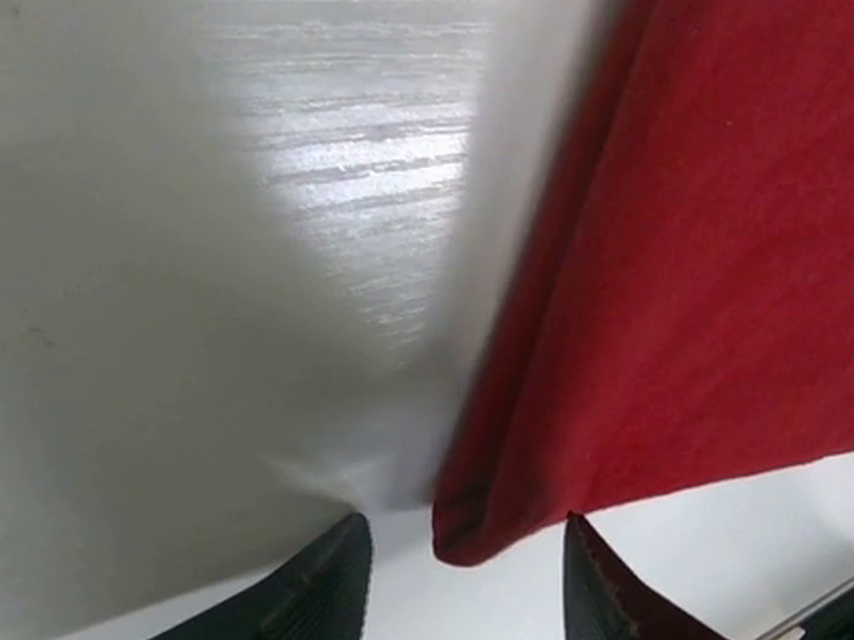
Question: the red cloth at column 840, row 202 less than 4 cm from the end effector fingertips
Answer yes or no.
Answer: no

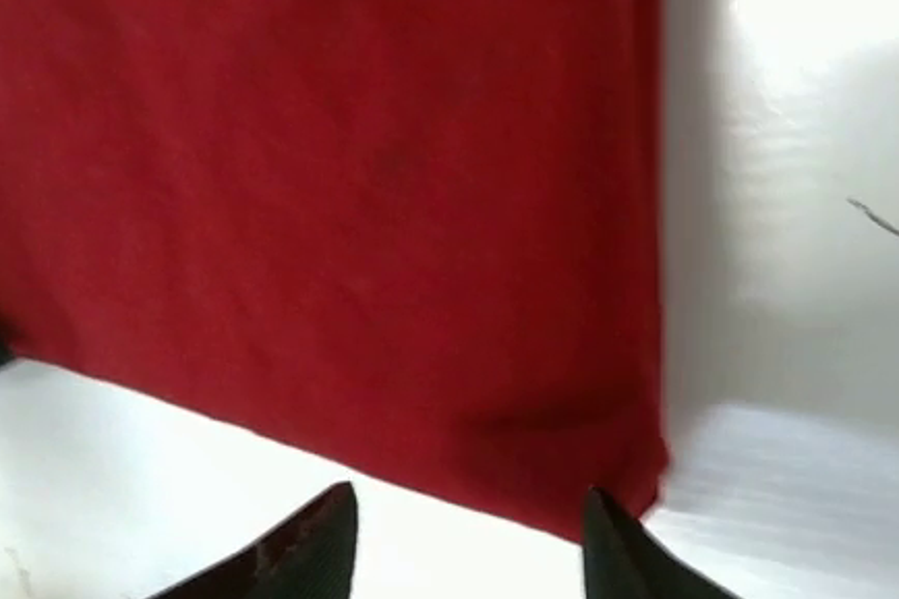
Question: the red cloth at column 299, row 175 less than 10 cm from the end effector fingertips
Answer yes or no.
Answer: yes

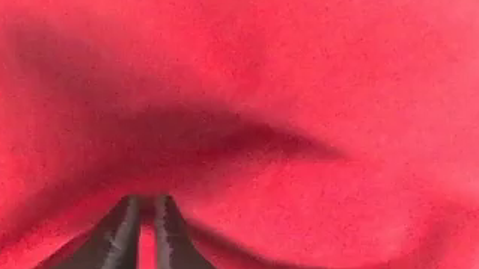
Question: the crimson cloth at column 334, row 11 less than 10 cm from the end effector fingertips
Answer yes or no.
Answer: yes

